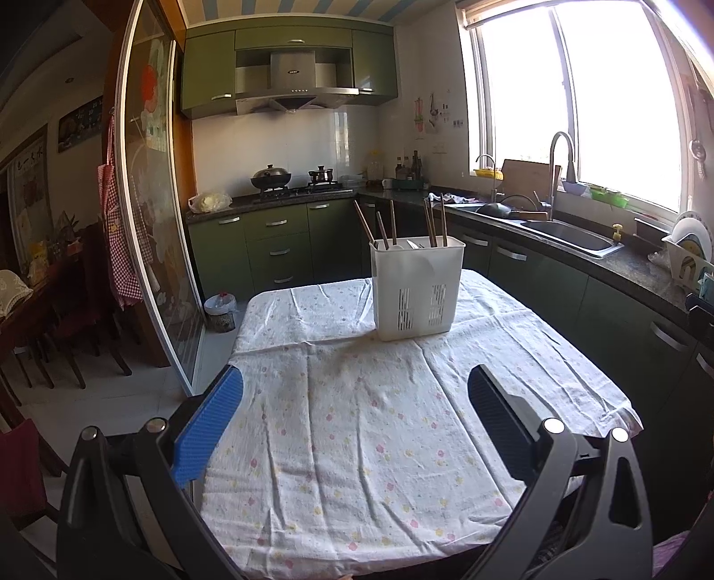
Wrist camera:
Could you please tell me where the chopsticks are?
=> In the white utensil holder
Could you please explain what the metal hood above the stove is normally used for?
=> It is used to draw away smoke, steam and smells from cooking.
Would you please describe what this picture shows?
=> A robot's or hand-held gripper reaches over a cloth-covered table with a white utensil holder on it, in a kitchen with green cabinets, a stove and a sink by a bright window.
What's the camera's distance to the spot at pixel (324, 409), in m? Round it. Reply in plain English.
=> 0.32 metres.
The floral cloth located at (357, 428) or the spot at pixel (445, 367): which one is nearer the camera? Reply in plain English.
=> The floral cloth located at (357, 428), by the look of it.
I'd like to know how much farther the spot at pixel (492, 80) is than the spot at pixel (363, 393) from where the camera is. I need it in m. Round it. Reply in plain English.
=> I'd say 0.88 metres.
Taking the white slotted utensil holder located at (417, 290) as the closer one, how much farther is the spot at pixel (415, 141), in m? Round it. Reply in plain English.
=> Around 1.55 metres deeper.
